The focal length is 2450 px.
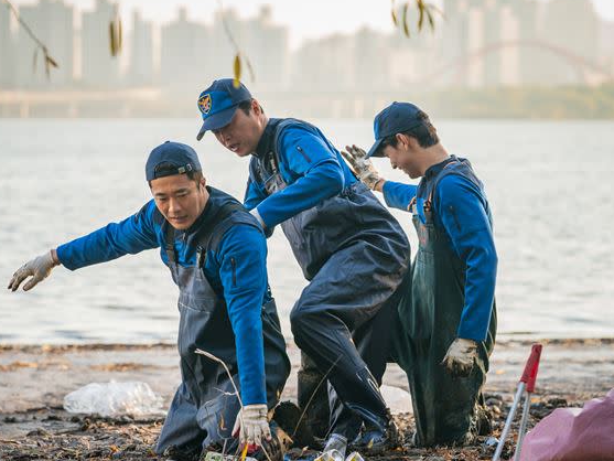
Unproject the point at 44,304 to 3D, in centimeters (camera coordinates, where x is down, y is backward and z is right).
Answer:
(99, -3248, -348)

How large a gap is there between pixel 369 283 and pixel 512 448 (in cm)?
108

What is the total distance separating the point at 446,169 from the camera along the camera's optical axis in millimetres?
11509

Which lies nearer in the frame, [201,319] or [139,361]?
[201,319]

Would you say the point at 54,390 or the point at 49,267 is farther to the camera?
the point at 54,390

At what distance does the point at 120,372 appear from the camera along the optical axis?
18.7 metres

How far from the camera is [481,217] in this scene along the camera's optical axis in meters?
11.2

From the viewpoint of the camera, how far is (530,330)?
26979 mm

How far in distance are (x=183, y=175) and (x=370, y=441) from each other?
1.72 metres

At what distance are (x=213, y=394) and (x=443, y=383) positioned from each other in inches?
48.3

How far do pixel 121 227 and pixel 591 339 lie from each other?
470 inches

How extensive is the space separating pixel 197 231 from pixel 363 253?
1.19 meters

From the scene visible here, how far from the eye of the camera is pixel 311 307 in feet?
37.4

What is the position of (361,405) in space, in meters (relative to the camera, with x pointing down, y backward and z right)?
(0.83, -11.64, 0.26)

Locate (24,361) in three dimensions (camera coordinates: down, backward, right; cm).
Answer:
(106, -1992, -229)

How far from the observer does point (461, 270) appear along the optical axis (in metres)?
11.7

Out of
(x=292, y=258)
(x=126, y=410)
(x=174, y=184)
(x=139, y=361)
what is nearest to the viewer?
(x=174, y=184)

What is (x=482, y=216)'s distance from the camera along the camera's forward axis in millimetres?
11189

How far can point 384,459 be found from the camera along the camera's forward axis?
11182 millimetres

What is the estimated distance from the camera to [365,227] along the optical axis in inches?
473

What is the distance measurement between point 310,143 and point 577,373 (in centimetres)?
731

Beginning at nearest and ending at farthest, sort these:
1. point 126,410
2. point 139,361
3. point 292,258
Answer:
point 126,410 → point 139,361 → point 292,258

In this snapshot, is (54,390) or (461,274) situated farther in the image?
(54,390)
